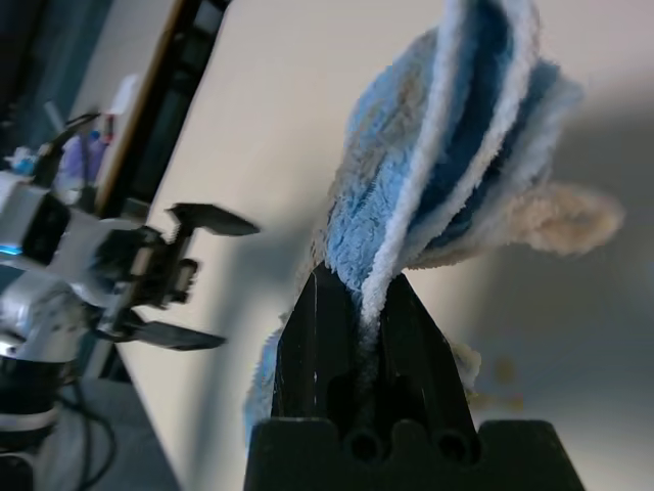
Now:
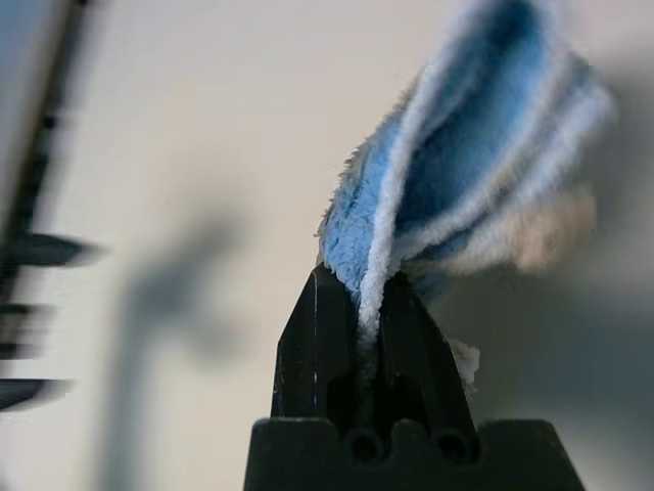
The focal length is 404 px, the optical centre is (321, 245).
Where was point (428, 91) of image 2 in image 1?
moved
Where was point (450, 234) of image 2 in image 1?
moved
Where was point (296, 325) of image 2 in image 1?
on the gripper
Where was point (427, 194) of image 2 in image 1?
moved
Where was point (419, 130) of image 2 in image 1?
moved
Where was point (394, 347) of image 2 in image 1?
on the gripper
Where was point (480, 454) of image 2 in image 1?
on the gripper
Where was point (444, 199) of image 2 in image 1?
moved
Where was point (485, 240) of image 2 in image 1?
moved
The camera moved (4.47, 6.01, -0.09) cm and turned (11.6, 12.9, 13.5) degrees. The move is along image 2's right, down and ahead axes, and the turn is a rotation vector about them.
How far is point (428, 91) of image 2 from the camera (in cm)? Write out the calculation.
In image 1: it moved, so can't triangulate
Estimated depth ≈ 10.4 cm
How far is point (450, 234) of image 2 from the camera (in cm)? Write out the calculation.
In image 1: it moved, so can't triangulate
Estimated depth ≈ 11.1 cm
